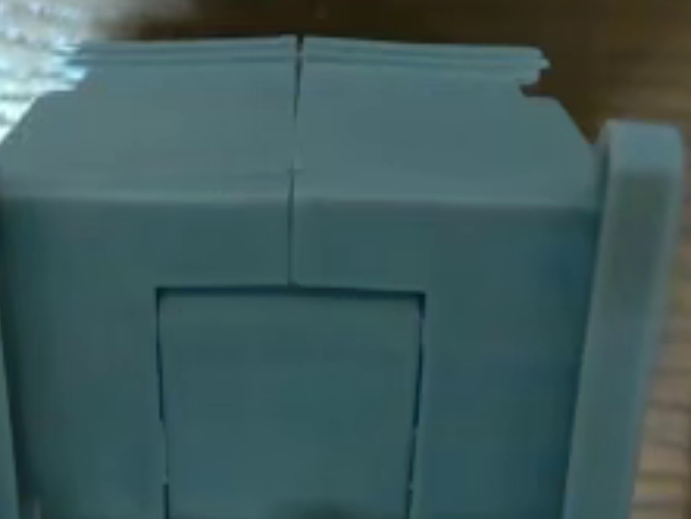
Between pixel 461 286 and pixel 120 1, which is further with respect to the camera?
pixel 120 1

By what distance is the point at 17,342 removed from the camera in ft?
0.21

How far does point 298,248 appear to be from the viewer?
0.210 feet

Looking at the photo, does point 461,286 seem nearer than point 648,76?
Yes

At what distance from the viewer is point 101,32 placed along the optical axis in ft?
0.40

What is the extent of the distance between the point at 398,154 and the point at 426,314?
0.01 m

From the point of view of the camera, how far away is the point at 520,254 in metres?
0.07

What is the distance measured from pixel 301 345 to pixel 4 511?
0.02 metres

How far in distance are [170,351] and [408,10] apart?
68mm

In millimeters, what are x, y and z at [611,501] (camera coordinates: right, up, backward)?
(18, -17, -73)

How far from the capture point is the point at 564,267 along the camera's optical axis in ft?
0.22

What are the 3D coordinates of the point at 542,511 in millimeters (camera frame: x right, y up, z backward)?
(14, -18, -74)

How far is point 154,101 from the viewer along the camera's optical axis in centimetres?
7.7

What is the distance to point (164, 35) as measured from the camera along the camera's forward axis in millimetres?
121

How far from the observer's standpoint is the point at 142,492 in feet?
0.23

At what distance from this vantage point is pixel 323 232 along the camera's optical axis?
0.06 m

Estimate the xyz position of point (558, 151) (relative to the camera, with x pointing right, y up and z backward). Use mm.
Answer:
(14, 7, -71)

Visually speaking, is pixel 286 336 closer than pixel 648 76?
Yes
